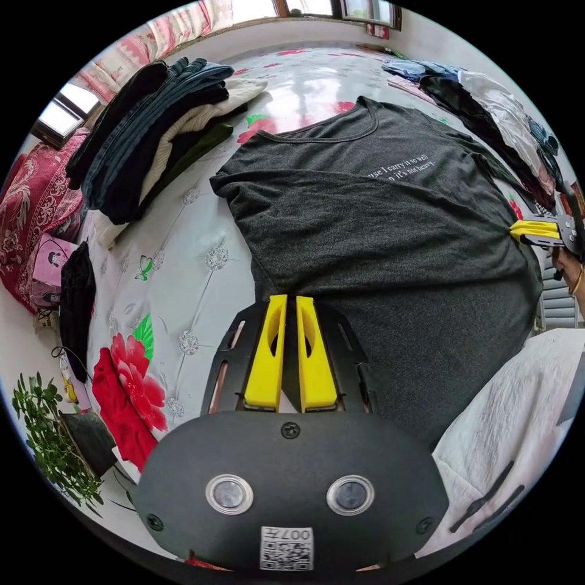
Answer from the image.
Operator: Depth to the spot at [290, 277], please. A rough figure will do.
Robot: Approx. 7 inches.
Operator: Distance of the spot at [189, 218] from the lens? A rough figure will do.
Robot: Approx. 9 inches.
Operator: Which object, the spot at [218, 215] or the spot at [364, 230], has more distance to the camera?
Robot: The spot at [218, 215].
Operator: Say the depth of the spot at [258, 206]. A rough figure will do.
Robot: Approx. 8 inches.
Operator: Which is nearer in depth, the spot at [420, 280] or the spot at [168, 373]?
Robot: The spot at [420, 280].
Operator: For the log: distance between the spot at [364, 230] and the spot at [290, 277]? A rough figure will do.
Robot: Approx. 4 inches.
